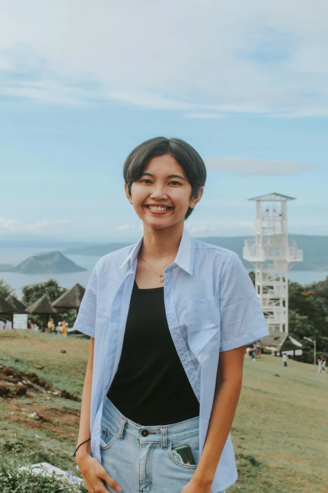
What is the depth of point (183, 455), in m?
2.006
